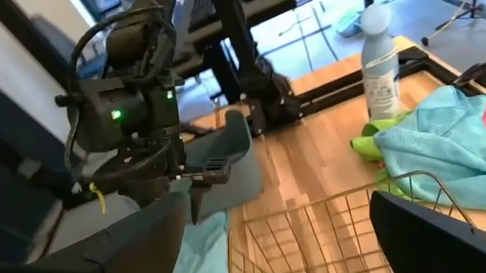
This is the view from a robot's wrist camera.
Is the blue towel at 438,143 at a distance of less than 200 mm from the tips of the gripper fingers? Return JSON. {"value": false}
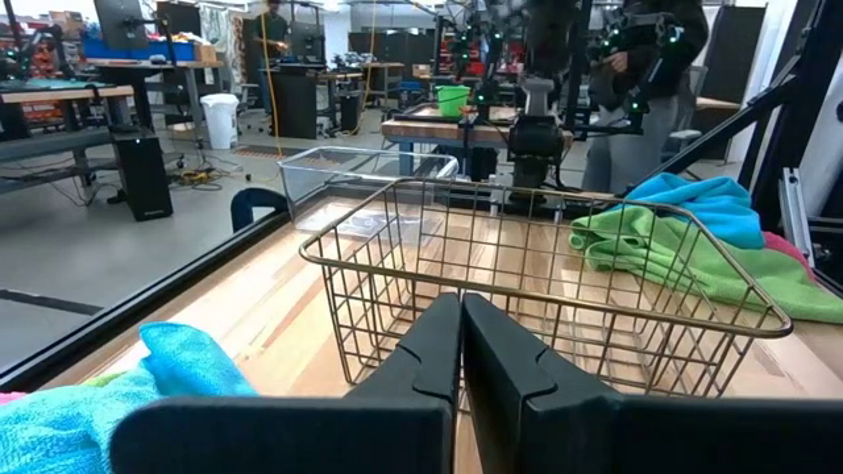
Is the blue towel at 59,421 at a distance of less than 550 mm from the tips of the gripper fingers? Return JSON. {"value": true}
